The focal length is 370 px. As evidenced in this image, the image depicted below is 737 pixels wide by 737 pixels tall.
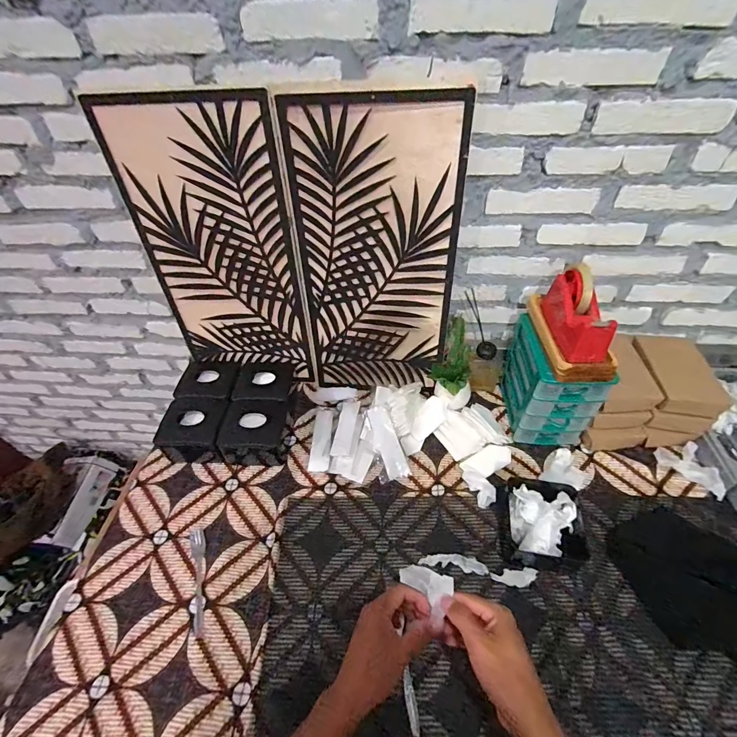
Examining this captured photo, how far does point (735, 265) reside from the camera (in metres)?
0.726

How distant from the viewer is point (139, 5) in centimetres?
51.0

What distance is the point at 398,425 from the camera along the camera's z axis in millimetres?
801

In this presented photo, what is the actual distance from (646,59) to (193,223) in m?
0.761

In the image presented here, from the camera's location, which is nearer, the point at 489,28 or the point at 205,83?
the point at 489,28

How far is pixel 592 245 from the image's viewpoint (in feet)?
2.342

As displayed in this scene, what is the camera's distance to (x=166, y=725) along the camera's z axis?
51.3 cm

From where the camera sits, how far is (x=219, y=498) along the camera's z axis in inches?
29.28

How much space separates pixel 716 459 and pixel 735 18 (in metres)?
0.708

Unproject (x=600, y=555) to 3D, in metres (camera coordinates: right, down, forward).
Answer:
(0.390, 0.315, 0.625)

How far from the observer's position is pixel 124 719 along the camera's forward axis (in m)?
0.519

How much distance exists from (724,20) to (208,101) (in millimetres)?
724

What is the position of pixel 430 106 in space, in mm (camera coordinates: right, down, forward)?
(92, -391, 554)

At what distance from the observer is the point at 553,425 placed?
746 millimetres

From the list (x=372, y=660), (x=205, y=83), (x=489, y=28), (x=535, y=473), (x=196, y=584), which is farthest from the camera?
(x=535, y=473)

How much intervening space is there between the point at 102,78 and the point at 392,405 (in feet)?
2.461

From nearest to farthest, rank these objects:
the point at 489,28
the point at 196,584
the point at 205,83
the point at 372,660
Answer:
the point at 372,660 → the point at 489,28 → the point at 205,83 → the point at 196,584

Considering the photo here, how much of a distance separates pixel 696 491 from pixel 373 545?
2.070ft

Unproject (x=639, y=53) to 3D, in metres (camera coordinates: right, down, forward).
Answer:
(0.376, -0.438, 0.515)

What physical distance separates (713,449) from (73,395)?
68.59 inches

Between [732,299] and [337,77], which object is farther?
[732,299]

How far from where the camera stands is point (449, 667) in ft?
1.765
